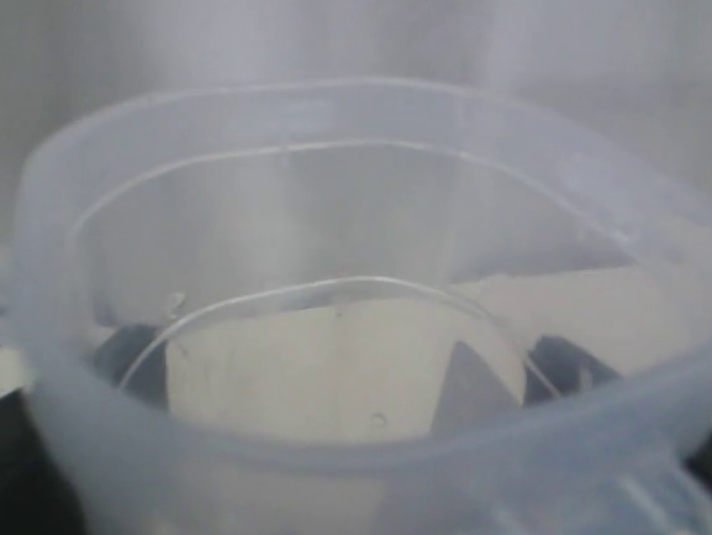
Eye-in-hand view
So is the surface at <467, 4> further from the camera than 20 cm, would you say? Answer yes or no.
yes
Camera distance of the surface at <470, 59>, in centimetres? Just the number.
28.2
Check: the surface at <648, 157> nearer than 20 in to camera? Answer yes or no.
yes
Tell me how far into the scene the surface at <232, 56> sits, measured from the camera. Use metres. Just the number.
0.246
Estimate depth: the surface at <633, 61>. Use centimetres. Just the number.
31.7
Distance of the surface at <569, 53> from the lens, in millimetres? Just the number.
301
